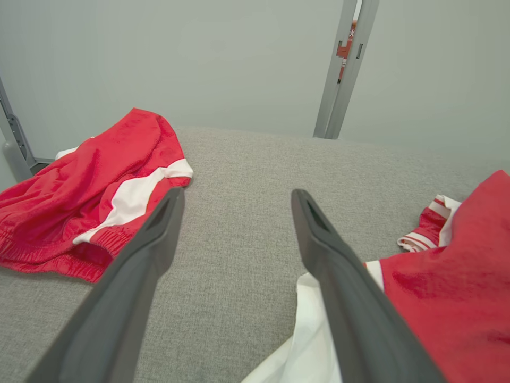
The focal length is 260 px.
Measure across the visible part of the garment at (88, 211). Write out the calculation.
Actual size ≈ 21.6 cm
Endpoints: (2, 266), (182, 152)
Size in pixels = √((182 - 2)² + (266 - 152)²) = 213 px
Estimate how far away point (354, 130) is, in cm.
75.3
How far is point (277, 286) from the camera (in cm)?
20.7
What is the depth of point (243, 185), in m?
0.311
